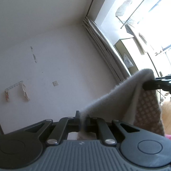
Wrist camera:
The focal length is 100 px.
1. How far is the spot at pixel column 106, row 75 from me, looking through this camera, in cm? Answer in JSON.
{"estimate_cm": 205.7}
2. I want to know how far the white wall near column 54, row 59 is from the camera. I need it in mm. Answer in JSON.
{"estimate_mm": 1954}
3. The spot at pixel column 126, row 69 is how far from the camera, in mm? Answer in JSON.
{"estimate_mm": 1668}
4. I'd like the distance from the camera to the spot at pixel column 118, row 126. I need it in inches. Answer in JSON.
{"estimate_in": 3.1}
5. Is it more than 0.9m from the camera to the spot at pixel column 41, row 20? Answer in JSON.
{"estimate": true}
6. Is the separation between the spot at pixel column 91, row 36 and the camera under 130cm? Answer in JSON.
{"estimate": false}
